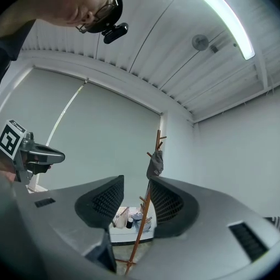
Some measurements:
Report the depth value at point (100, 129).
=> It's about 132 cm away.
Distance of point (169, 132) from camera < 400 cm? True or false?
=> true
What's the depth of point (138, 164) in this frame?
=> Close to 149 cm.
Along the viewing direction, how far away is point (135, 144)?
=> It's about 156 cm away.
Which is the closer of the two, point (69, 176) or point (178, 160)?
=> That's point (69, 176).
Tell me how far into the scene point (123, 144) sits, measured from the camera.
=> I'd estimate 144 cm.
